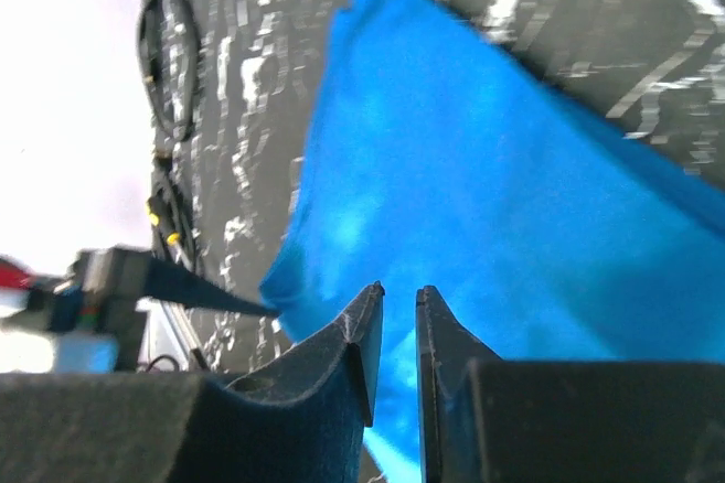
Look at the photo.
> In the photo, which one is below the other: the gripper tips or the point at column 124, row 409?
The point at column 124, row 409.
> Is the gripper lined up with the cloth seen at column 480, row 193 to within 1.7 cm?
No.
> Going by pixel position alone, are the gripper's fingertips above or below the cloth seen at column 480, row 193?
Below.
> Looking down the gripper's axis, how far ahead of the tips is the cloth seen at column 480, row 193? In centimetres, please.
Around 6.4 cm.
